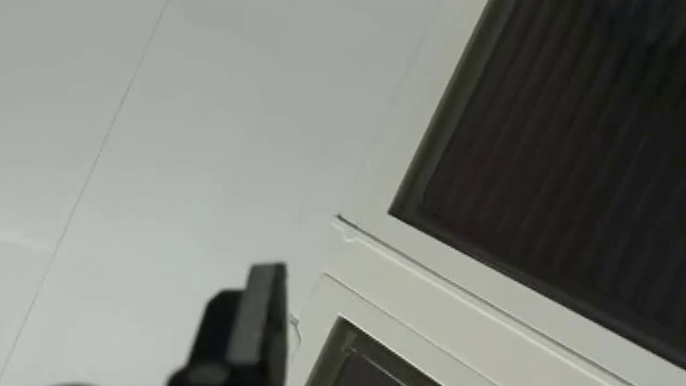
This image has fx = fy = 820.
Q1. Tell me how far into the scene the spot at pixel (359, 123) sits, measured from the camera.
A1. It's 890 mm away.

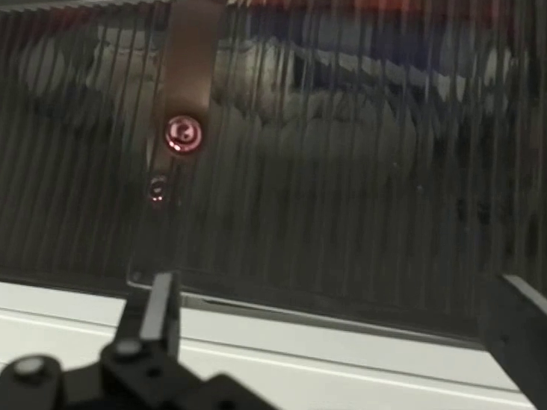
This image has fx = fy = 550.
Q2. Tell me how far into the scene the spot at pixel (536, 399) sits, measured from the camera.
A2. It's 139 mm away.

